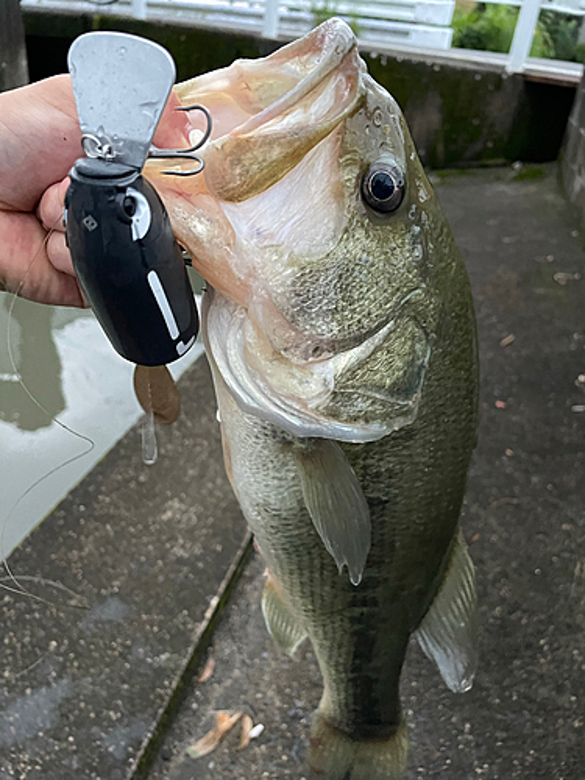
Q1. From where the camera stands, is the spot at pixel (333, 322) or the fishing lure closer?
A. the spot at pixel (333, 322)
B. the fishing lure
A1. B.

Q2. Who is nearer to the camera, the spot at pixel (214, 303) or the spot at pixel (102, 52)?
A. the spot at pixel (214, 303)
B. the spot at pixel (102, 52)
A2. B.

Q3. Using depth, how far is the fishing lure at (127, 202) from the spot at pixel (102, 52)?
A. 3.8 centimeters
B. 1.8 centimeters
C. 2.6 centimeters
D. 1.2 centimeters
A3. A.

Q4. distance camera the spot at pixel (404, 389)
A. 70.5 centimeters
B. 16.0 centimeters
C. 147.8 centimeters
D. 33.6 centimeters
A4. D.

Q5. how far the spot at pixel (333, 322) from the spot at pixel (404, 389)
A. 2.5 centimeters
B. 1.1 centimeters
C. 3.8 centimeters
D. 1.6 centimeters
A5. C.

